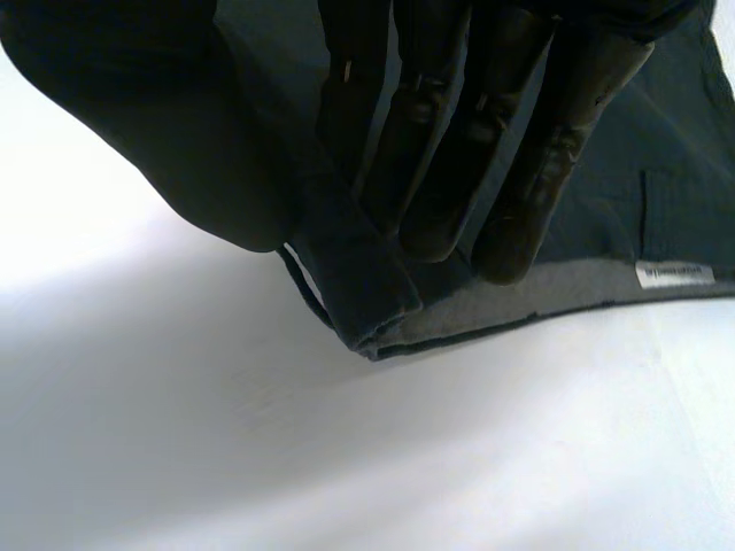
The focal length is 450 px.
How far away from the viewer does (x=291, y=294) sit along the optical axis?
245mm

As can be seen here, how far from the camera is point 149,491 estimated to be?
215mm

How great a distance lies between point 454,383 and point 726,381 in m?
0.178

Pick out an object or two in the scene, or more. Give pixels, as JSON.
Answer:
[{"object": "small white label", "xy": [674, 273]}]

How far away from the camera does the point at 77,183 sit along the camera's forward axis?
24.0 centimetres

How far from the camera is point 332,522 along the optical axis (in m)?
0.224

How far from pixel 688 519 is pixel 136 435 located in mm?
305

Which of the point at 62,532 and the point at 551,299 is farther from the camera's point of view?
the point at 551,299

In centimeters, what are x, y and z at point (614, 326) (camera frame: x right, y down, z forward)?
(15.0, 3.3, 26.8)

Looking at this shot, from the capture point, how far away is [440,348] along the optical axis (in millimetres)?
250

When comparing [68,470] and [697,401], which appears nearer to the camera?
[68,470]

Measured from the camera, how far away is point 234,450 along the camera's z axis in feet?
0.737

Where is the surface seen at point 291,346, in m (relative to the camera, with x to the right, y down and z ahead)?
(-0.038, 0.039, 0.239)

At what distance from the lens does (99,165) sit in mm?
243

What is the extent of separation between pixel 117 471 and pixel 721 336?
35.5cm

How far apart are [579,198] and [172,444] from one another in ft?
0.876

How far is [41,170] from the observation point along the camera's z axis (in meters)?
0.238
